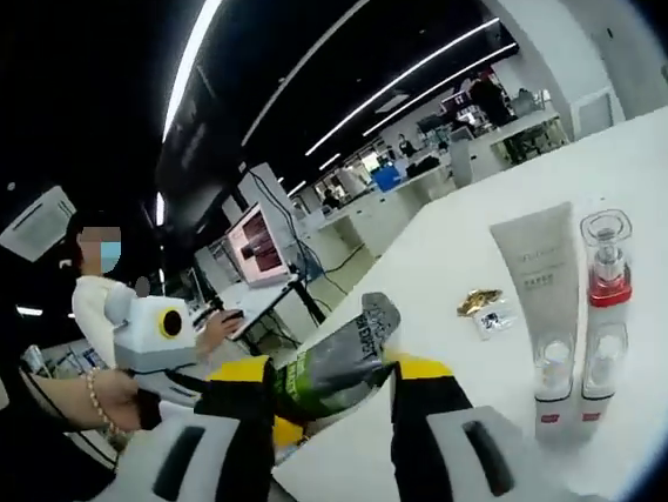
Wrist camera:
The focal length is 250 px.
Say which is more distant from the camera: the spot at <454, 288> or the spot at <404, 263>. -> spot at <404, 263>
I'd like the distance from the camera to the spot at <238, 236>. (in cm) Leave out the unit. -> 85.3
Does the gap between the lens and the spot at <432, 240> exceed 90 centimetres? -> No
Compute the depth of the spot at <141, 350> in camera coordinates. (in cm) Leave out the unit. -> 13.7
